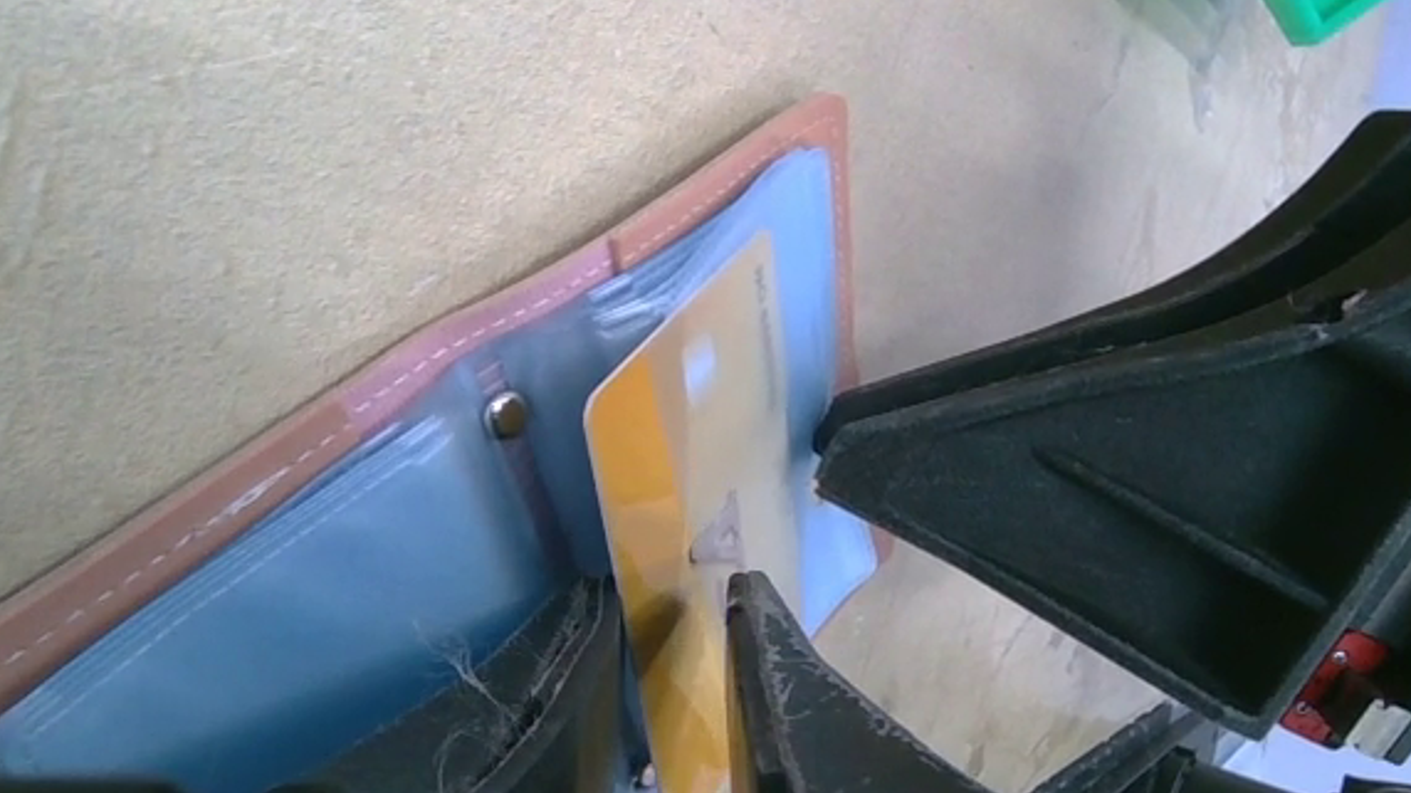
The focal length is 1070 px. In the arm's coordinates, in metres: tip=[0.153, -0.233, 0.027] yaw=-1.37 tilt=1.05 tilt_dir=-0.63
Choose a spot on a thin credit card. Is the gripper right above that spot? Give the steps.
Thin credit card: pixel (685, 408)
Where the gripper would land: (670, 597)
Error right in the picture ≈ 0.005 m
Error up in the picture ≈ 0.025 m
Picture right, in the arm's axes = (cos(yaw), sin(yaw)) = (cos(-1.37), sin(-1.37)) = (0.199, -0.980)
Picture up, in the arm's axes = (-sin(yaw), cos(yaw)) = (0.980, 0.199)
Move = error right × picture right + error up × picture up = 0.005 × (0.199, -0.980) + 0.025 × (0.980, 0.199) = (0.025, 0.000) m
Goal = tip + move = (0.153, -0.233) + (0.025, 0.000) = (0.178, -0.233) m
Length of the move = √(0.025² + 0.000²) = 0.025 m
Lined up (within 0.02 m)? 0.025 ≥ 0.02, so no
